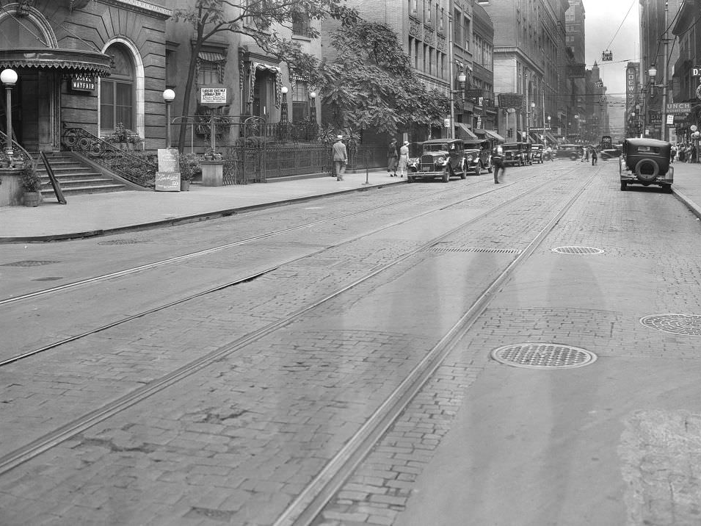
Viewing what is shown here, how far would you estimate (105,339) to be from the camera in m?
7.78

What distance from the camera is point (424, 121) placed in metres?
53.2

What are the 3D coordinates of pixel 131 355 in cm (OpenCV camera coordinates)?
(-178, 75, 716)

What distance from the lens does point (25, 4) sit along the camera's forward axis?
25.6 meters

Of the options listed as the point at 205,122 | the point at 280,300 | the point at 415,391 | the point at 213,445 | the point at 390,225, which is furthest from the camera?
the point at 205,122

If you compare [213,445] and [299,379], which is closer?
[213,445]

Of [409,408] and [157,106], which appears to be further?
[157,106]

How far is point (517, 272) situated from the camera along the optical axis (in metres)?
11.5

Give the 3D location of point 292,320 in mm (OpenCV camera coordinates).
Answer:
(-558, 555, 8497)

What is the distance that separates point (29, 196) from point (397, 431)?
18.5m

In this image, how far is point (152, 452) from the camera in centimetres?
486

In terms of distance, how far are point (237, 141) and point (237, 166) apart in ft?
4.45

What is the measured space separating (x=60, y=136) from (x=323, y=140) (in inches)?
658

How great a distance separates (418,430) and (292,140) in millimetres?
35597

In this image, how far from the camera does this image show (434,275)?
11.2 meters

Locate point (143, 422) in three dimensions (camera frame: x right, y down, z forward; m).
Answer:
(-1.27, 0.98, 5.41)

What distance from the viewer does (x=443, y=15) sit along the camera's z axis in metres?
69.1

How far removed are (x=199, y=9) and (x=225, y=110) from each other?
16.9 feet

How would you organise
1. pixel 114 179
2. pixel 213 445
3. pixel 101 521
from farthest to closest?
pixel 114 179, pixel 213 445, pixel 101 521

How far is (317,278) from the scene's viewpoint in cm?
1111

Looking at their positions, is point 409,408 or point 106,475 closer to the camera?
point 106,475

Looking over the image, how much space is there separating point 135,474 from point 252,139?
102ft

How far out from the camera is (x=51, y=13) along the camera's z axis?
26823mm
